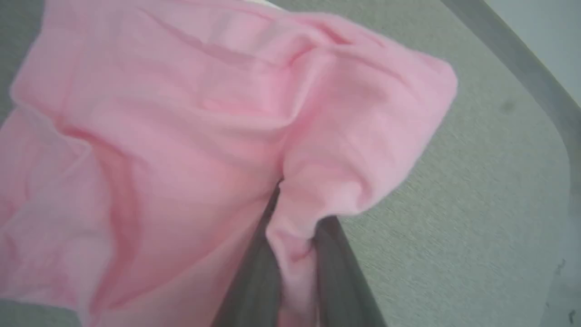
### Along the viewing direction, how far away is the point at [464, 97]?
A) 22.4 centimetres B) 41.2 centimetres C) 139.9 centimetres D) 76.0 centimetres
A) 22.4 centimetres

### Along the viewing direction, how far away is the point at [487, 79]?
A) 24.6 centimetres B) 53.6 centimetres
A) 24.6 centimetres

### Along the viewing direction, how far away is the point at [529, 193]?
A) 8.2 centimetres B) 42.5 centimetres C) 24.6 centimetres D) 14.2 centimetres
C) 24.6 centimetres

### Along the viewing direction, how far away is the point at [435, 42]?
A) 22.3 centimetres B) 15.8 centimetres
A) 22.3 centimetres

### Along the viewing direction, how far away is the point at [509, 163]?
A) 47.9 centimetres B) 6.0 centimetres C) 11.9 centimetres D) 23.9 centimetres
D) 23.9 centimetres

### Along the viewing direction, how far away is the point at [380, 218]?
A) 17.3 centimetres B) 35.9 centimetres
A) 17.3 centimetres

